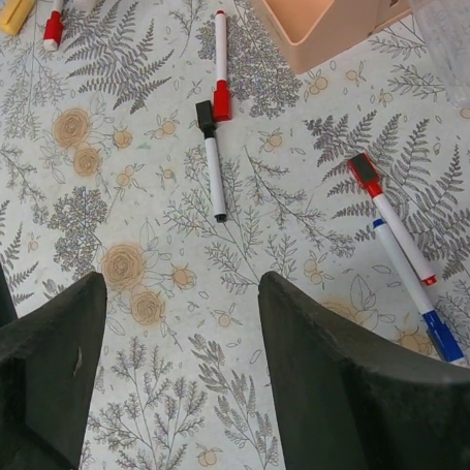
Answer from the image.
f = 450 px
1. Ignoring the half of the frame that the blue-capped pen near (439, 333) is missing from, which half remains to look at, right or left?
right
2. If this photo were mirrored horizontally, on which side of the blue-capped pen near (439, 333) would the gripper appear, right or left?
right
